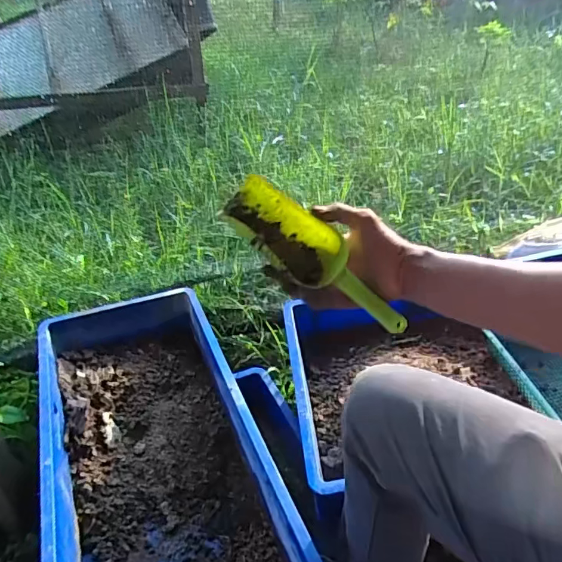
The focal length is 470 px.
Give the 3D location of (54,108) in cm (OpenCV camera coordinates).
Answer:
(-110.8, -84.2, 230.4)

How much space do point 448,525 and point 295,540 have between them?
10.16 inches

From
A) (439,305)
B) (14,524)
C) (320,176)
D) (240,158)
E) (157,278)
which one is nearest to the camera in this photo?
(439,305)

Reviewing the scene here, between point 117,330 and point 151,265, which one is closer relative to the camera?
point 117,330

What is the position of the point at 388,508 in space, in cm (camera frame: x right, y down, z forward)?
(12.2, 25.7, 53.2)

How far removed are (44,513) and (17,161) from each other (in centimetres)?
197.2

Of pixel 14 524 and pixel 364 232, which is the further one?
pixel 14 524

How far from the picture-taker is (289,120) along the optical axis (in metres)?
2.456

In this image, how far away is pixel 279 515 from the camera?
26.80 inches

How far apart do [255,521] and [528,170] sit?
5.712ft

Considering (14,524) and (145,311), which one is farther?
(145,311)

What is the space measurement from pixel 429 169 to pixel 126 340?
145.5cm

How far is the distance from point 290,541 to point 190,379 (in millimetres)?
435

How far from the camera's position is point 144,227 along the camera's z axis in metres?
1.643

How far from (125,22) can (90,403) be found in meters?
2.314

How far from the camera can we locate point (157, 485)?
0.854m

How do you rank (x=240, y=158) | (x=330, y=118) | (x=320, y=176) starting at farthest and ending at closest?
(x=330, y=118) > (x=240, y=158) > (x=320, y=176)

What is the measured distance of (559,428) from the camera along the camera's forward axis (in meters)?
0.432

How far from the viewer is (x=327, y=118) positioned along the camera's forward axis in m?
2.641

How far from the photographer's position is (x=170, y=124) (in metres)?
2.378

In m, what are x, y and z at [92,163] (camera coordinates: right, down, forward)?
(-0.929, -0.579, 2.325)

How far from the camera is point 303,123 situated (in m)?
2.558

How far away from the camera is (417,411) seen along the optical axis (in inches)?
18.96
